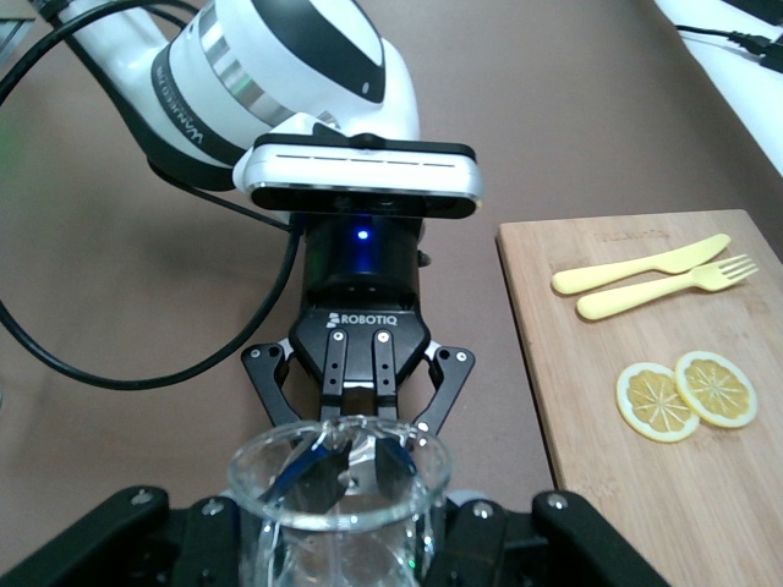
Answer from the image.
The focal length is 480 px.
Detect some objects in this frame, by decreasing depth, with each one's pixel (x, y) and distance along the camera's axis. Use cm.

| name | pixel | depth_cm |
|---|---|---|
| yellow fork | [718, 275] | 39.6 |
| yellow knife | [575, 280] | 39.3 |
| lemon slice | [708, 383] | 34.3 |
| lemon slice | [649, 400] | 33.9 |
| wooden cutting board | [706, 509] | 30.2 |

